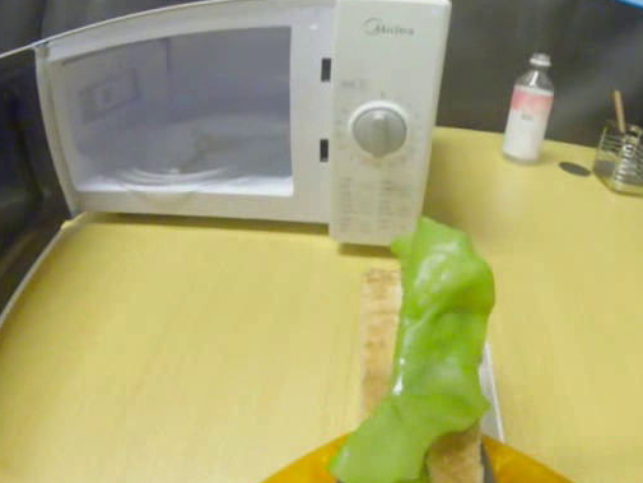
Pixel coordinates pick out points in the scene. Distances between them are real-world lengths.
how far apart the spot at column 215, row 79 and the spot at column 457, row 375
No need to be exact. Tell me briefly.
Around 37 centimeters.

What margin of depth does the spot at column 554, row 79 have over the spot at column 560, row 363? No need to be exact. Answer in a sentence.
The spot at column 554, row 79 is farther by 35 centimeters.

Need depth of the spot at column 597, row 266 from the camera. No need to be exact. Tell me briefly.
Roughly 35 centimeters from the viewpoint.

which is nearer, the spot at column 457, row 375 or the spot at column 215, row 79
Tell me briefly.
The spot at column 457, row 375, I think.

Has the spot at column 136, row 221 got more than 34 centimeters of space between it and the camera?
Yep.

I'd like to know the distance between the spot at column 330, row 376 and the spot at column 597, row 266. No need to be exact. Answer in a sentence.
My estimate is 30 centimeters.

